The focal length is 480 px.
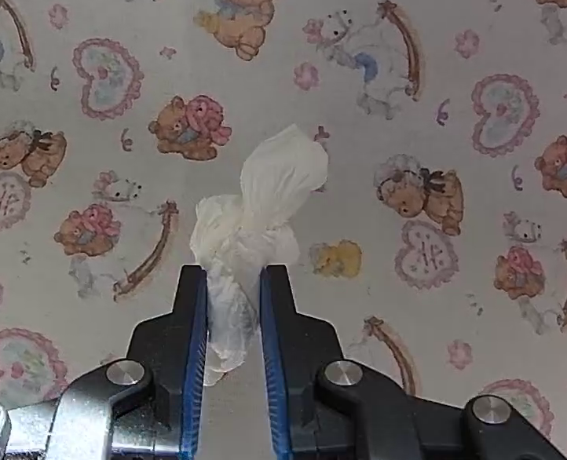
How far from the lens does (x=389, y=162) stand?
195mm

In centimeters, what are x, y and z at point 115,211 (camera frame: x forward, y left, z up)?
(17.6, 6.4, 0.6)

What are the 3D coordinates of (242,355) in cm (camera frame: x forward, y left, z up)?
(13.7, 1.1, -3.7)

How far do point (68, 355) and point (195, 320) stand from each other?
73mm

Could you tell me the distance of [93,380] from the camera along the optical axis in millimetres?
77

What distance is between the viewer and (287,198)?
0.495 feet

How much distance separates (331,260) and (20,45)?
0.545 feet

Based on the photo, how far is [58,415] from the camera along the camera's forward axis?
6.8 centimetres

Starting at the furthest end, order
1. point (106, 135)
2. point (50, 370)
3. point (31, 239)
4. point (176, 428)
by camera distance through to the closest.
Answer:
1. point (106, 135)
2. point (31, 239)
3. point (50, 370)
4. point (176, 428)

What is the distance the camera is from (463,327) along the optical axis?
16.6 centimetres

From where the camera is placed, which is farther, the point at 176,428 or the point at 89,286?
the point at 89,286

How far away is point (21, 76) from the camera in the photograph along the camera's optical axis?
0.192 metres

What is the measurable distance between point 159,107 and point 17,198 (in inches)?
2.80

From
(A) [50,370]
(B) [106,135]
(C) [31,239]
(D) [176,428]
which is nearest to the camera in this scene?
(D) [176,428]

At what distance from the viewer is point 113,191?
181mm

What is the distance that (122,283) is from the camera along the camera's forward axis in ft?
0.532

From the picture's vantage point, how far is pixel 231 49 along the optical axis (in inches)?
6.87

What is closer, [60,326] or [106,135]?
[60,326]

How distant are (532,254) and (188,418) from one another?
0.161 m

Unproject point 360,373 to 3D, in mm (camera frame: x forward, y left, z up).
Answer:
(85, -14, -26)

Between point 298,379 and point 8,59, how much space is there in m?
0.197

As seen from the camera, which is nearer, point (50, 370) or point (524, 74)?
point (50, 370)

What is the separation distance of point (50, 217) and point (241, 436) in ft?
0.354
